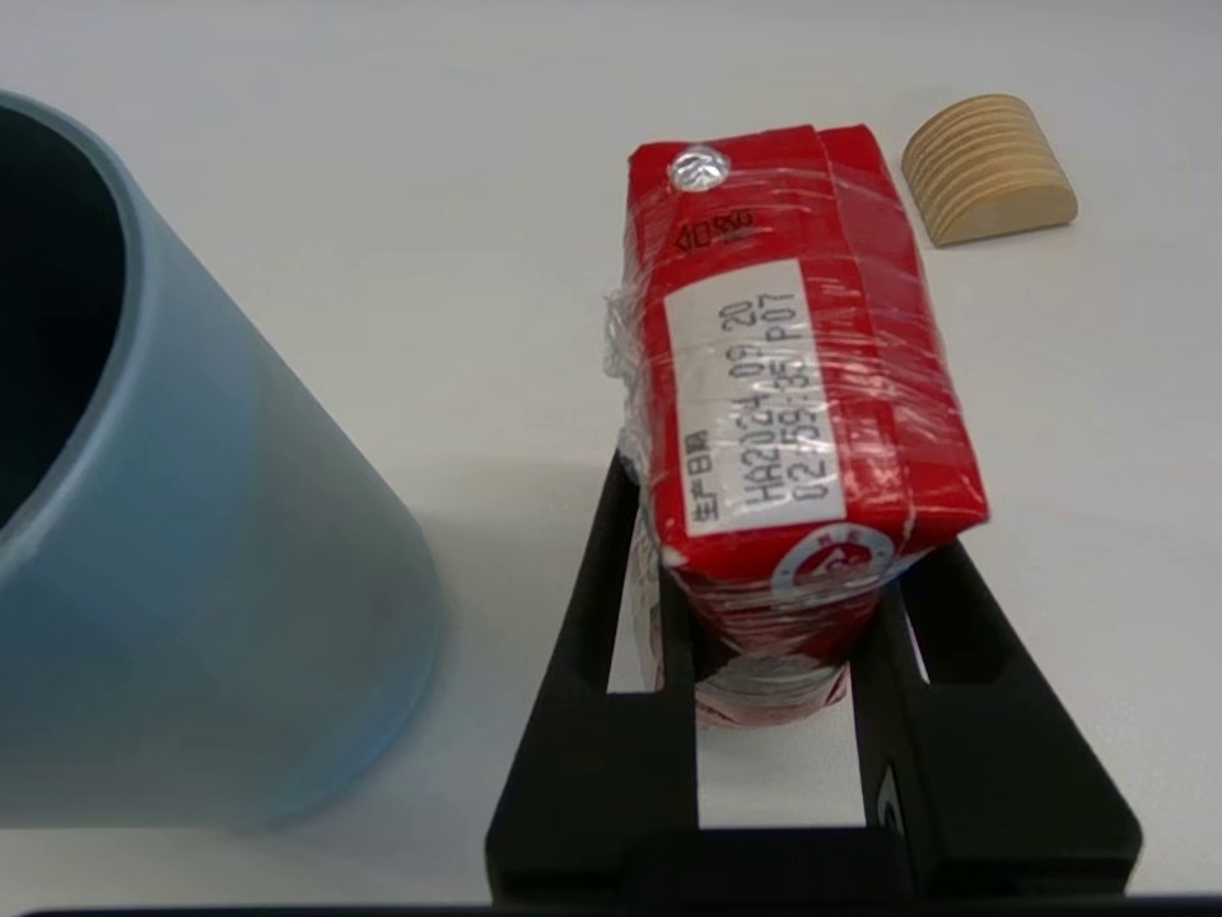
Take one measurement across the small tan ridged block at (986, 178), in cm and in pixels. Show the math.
Real span ≈ 3.7 cm
Edges: (957, 102), (1008, 236)
Span in the image = √((1008 − 957)² + (236 − 102)²) = 143 px
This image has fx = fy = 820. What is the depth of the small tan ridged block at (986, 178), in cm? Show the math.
Distance = focal length × real span ÷ span in the image = 820 × 3.7 ÷ 143 = 21.2 cm
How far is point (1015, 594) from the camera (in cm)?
17.1
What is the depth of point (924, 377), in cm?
7.4
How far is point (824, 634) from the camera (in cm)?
8.8
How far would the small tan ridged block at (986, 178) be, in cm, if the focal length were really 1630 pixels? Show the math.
Distance = focal length × real span ÷ span in the image = 1630 × 3.7 ÷ 143 = 42.2 cm
